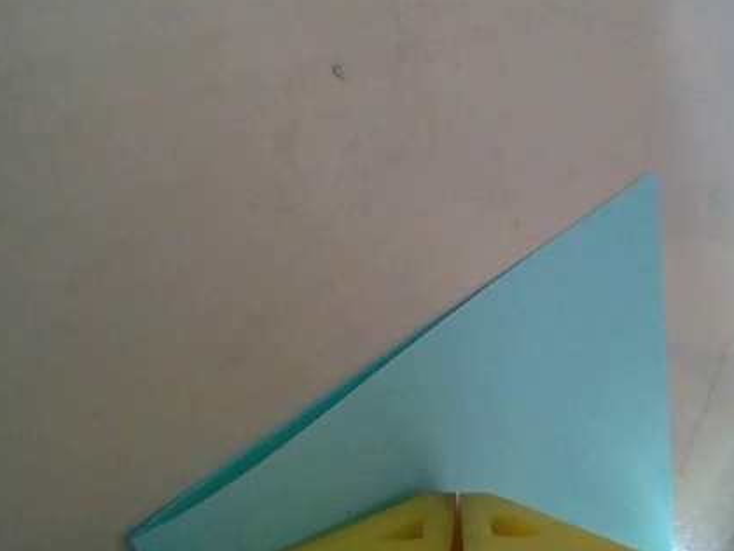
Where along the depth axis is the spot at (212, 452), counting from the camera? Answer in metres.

0.069 m

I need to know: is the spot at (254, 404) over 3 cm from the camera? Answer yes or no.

Yes

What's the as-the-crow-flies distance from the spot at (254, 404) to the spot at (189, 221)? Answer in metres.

0.020 m

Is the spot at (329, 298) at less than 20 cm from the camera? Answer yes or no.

Yes

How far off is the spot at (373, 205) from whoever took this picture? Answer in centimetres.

7.6 cm

